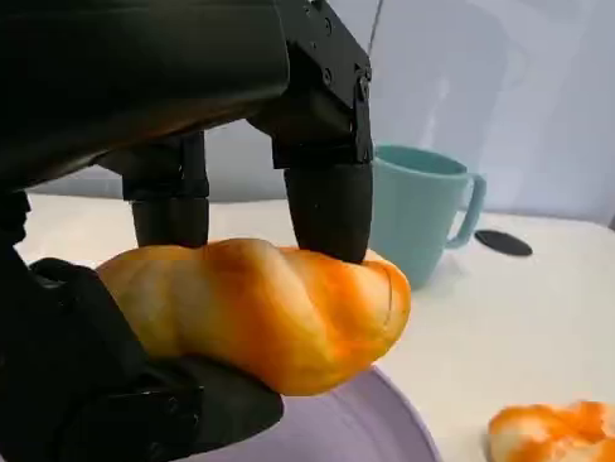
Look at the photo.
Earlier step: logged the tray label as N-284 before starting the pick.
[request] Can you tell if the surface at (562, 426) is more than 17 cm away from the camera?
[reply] Yes.
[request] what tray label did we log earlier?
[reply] The tray label logged was N-284.
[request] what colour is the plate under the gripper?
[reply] Light purple
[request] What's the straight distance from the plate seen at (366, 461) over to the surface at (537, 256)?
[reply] Around 33.0 cm.
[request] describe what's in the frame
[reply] A black gripper holds a twisted orange-and-cream bread-like item over a lilac plate on a white table, with a teal mug behind and a similar orange-and-white item at the lower right.
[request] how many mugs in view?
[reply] Just one
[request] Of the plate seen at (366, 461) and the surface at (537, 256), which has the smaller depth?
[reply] The plate seen at (366, 461).
